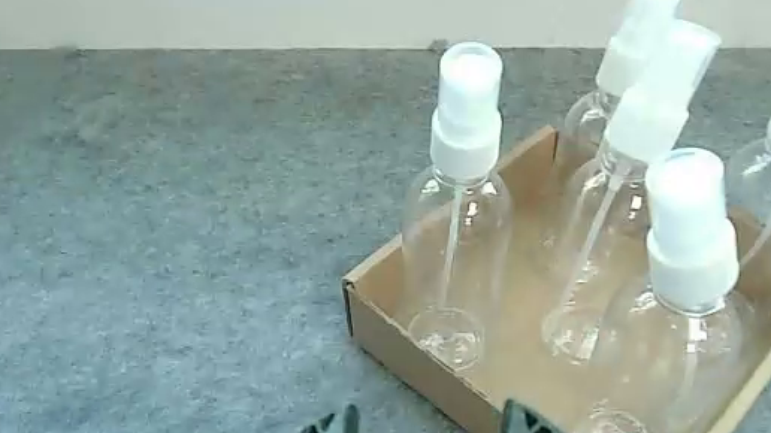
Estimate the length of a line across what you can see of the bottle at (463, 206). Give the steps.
Real size ~ 4.0 cm
Edge pixels: (408, 198), (512, 213)
Apparent size = sqrt((512 - 408)**2 + (213 - 198)**2) = 105 px
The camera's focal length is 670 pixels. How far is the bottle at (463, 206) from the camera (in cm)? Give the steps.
Distance = focal length * real size / apparent size = 670 * 4.0 / 105 = 25.5 cm
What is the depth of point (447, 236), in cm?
24.8
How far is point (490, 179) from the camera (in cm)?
23.8
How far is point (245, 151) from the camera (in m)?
0.41
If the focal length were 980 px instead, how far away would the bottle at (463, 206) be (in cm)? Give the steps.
Distance = focal length * real size / apparent size = 980 * 4.0 / 105 = 37.3 cm
